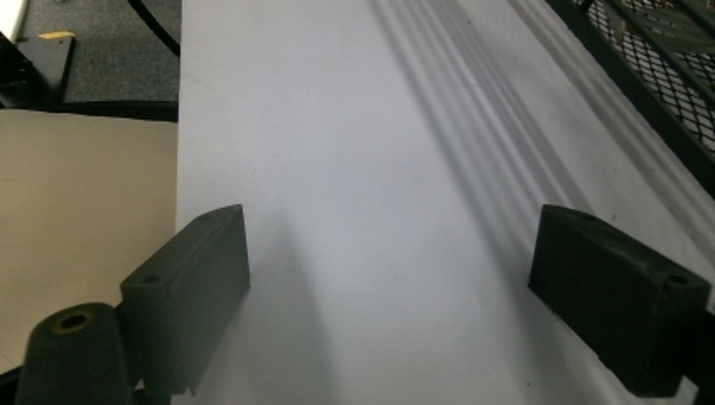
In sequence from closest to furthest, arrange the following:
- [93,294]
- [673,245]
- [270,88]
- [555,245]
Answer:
[555,245] → [673,245] → [270,88] → [93,294]

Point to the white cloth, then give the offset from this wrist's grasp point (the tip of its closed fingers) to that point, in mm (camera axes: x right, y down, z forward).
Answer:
(338, 169), offset (-15, -19, 7)

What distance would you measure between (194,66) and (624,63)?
0.475ft

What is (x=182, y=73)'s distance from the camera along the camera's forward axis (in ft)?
0.47

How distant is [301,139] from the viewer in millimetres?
126

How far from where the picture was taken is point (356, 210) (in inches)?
4.42

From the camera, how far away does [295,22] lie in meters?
0.16

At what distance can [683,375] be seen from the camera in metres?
0.06

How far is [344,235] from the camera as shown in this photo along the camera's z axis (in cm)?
10.8

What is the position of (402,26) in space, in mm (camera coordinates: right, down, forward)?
(20, -75, 155)

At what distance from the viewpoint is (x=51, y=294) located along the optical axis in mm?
183

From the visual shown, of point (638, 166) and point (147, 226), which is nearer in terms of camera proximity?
point (638, 166)

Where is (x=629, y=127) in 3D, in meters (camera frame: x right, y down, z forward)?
(0.096, -0.027, 0.128)

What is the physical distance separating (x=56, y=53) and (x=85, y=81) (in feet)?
0.54

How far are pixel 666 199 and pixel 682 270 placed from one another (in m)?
0.07

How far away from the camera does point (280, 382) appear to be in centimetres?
9.0

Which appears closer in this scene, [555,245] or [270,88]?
[555,245]

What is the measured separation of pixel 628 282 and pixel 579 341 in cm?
3.7
